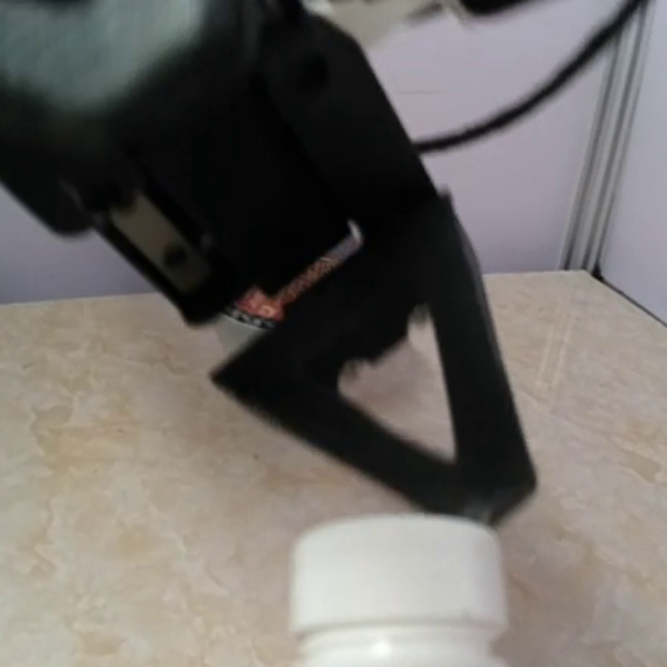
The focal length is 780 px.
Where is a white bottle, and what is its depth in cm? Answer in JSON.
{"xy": [397, 596], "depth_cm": 7.9}
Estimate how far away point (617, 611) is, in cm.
40.3
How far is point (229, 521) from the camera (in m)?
0.429
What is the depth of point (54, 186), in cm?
13.2
